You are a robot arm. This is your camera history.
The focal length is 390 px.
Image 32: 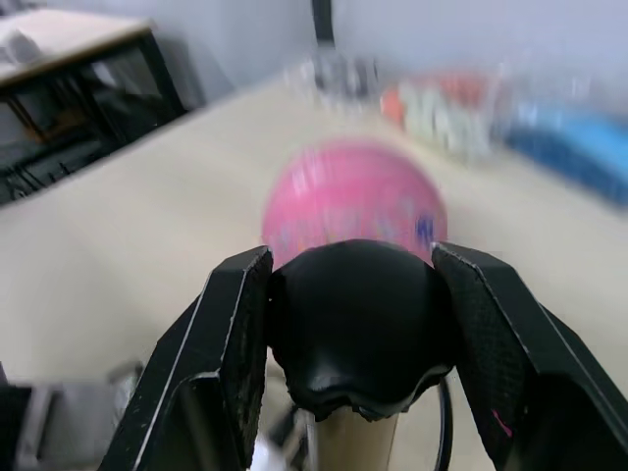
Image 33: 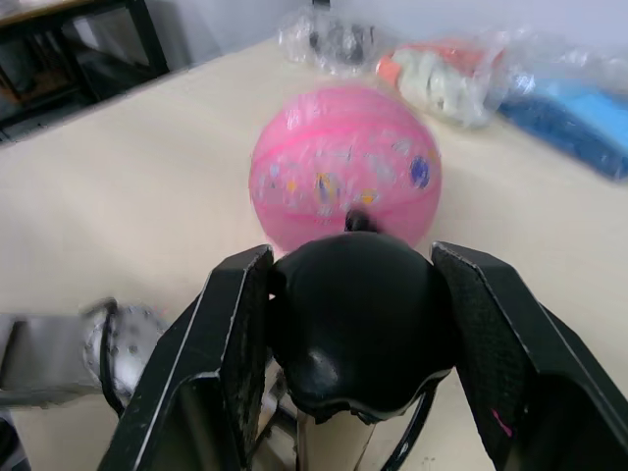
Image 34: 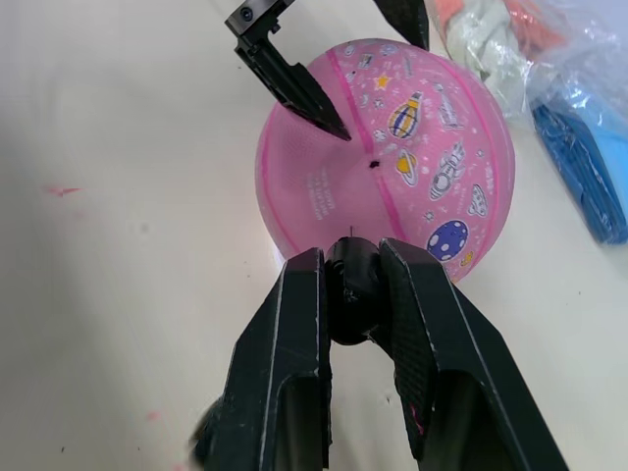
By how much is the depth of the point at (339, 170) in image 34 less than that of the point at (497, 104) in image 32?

36.4cm

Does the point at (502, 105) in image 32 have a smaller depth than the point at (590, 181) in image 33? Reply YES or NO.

NO

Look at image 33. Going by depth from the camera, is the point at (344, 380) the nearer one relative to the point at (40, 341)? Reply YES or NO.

YES

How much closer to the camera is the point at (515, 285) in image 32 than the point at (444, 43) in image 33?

57.5cm

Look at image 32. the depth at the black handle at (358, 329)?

7.5cm

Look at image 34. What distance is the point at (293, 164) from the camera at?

21.4cm

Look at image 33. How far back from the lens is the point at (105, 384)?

24.6cm

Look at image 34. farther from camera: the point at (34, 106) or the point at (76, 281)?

The point at (34, 106)

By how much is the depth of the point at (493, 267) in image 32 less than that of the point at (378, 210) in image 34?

12.4cm

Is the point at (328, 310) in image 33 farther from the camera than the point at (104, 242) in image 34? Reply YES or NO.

NO

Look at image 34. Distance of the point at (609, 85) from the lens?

49.5cm

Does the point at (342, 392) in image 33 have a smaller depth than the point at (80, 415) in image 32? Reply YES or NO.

YES

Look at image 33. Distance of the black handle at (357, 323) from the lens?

7.6cm

